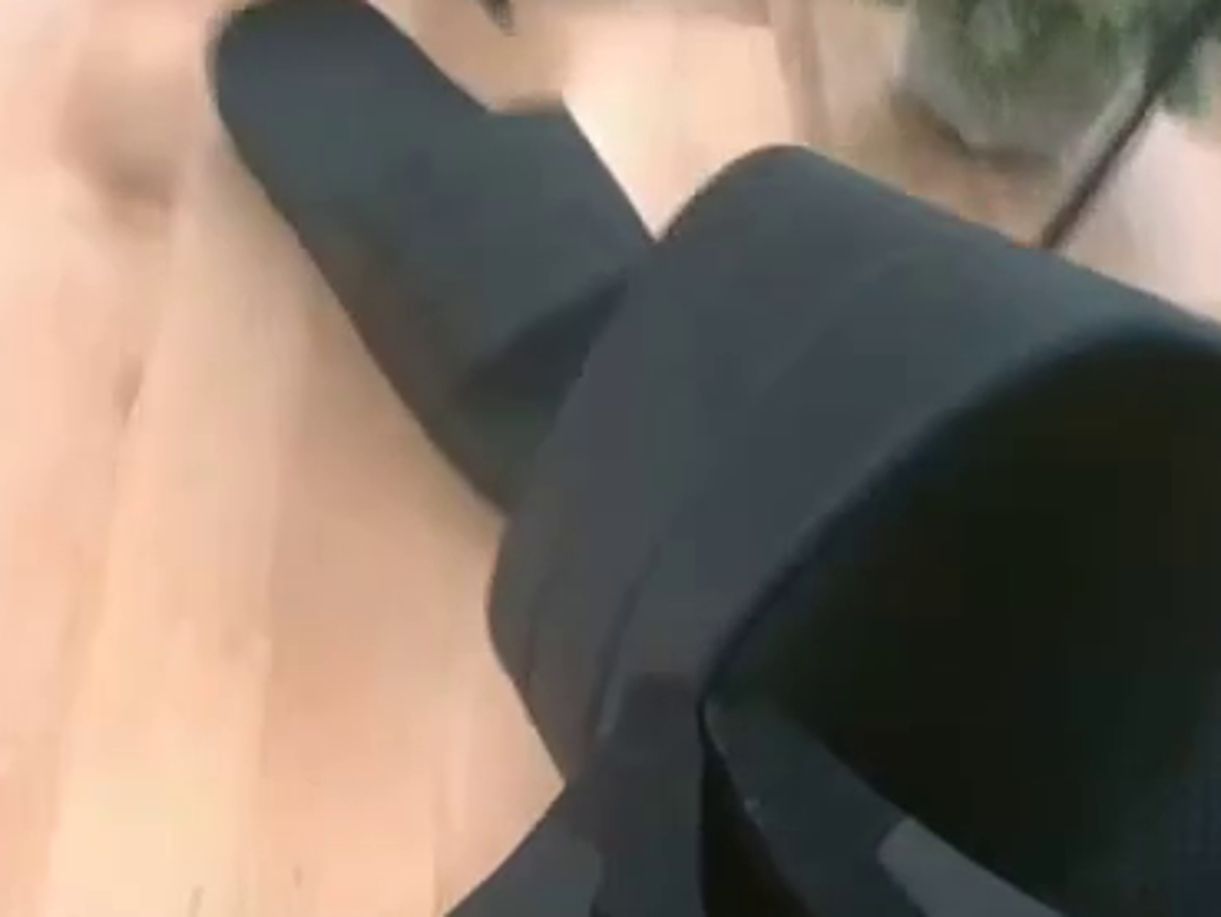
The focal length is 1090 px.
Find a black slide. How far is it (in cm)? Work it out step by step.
Location: (451, 203)
Edges: (333, 285), (567, 117)
Size in pixels = sqrt((567 - 333)**2 + (285 - 117)**2) = 288 px
Real size ~ 8.7 cm
Distance = focal length * real size / size in pixels = 1090 * 8.7 / 288 = 32.9 cm
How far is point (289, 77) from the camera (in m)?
0.35
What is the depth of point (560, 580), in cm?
12.9
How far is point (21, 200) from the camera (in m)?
0.36
